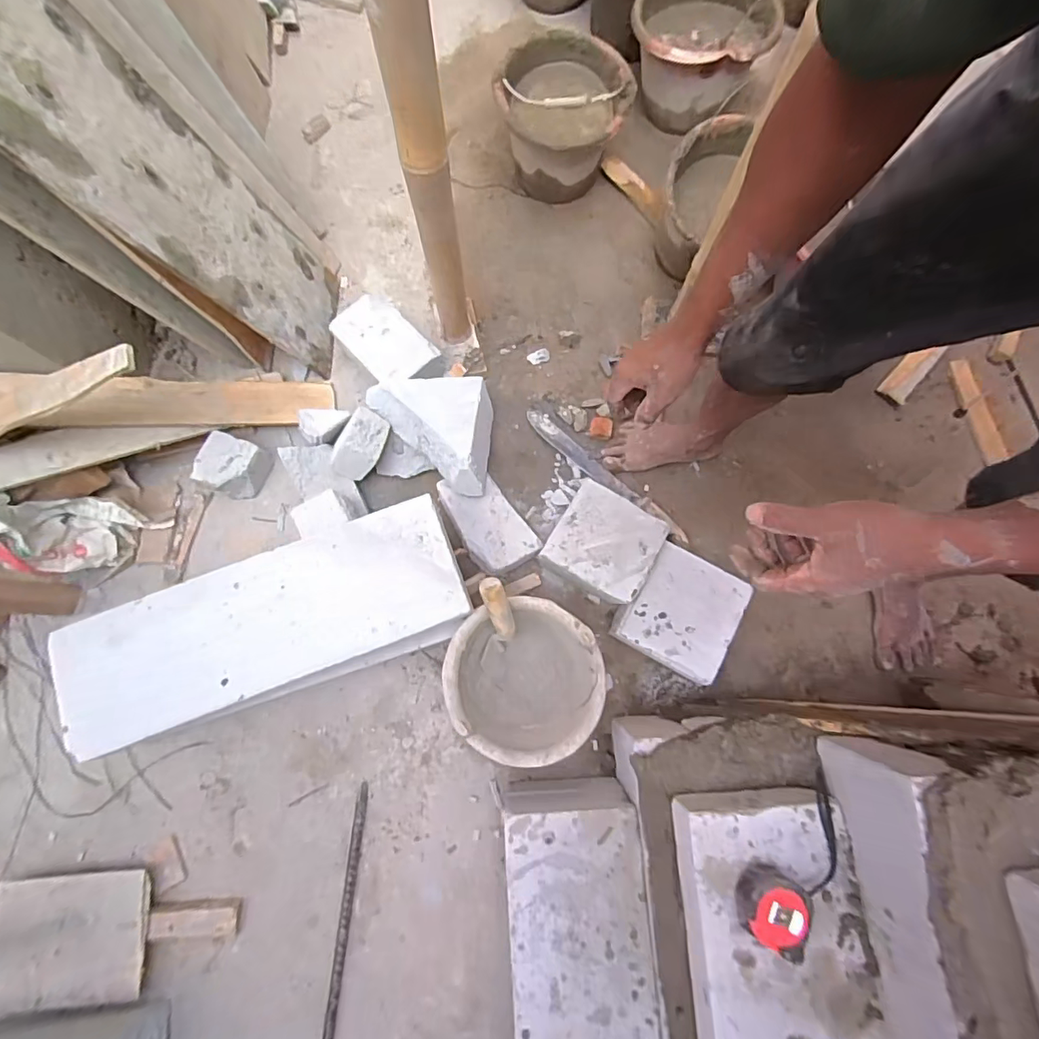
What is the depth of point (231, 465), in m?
0.975
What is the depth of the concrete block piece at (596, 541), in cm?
97.3
